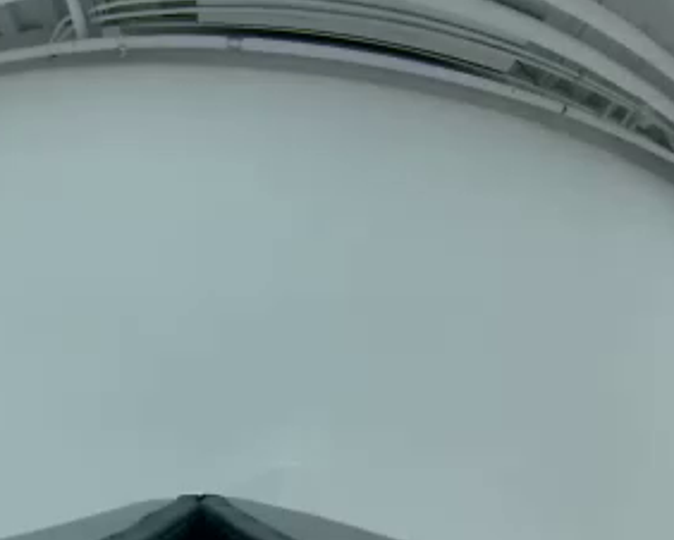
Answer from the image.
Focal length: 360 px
How far is the surface at <63, 402> from me, looking through this camera?

Looks like 54.3 cm.

How far is the surface at <438, 228> from me, looking through this camera?

Depth: 104.5 cm.

In this image, is the surface at <173, 144> over 200 cm away from the camera? (yes/no)

No

what is distance of the surface at <395, 139> to the camera

The depth is 119.0 cm.

How far off is the surface at <103, 154> from whoever took this picture?

86.9 cm from the camera.

Kindly provide the distance between the surface at <266, 149> and the surface at <103, 154>.

Estimated: 47.1 cm.

